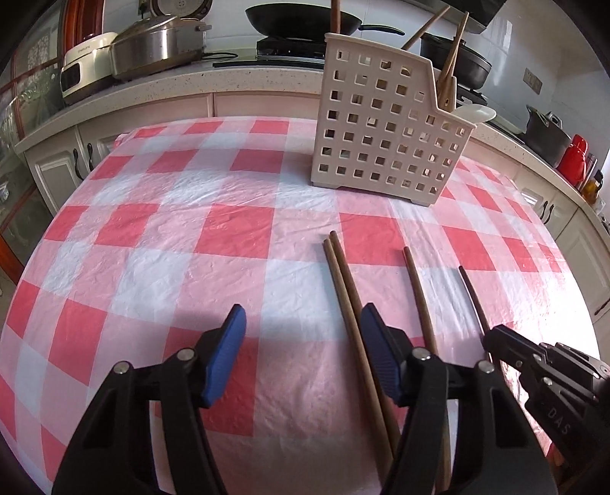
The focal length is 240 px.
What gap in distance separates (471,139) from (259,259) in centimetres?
48.2

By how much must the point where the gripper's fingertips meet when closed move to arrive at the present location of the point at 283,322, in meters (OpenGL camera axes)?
(-0.012, -0.008, -0.004)

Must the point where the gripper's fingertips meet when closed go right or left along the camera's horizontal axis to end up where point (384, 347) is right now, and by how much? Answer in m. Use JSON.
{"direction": "right", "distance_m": 0.032}

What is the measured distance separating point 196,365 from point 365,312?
0.081 meters

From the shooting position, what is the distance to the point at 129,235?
0.163 metres

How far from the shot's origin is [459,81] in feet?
1.379

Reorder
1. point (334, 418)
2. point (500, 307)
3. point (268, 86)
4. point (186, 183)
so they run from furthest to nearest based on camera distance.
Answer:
point (268, 86)
point (186, 183)
point (500, 307)
point (334, 418)

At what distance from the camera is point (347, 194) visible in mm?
225

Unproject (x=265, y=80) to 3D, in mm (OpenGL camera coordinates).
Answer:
(-59, 264, -293)

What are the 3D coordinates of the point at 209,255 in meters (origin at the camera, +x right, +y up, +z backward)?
(-0.068, -0.003, -0.160)

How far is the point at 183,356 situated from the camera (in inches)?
2.78

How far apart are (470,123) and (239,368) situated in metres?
0.256

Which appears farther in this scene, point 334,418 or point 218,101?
point 218,101

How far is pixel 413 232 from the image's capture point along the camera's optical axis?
20.1cm

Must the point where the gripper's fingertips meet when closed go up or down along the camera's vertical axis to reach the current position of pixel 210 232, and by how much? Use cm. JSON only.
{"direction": "up", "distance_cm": 4.9}

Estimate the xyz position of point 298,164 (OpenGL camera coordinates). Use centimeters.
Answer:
(-0.7, 9.8, -25.5)

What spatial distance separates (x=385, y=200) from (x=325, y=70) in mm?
139

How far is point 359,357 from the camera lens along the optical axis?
121mm

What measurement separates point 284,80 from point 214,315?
344 mm

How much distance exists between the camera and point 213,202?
19.8 centimetres

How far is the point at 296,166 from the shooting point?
252 millimetres

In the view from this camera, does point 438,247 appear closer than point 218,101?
Yes

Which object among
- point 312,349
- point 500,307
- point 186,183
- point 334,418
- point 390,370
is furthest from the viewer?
point 186,183

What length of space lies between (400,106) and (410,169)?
0.214ft

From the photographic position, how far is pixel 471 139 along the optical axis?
0.353 metres

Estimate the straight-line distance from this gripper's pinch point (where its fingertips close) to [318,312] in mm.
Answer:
14

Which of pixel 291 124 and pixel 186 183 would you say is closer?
pixel 186 183
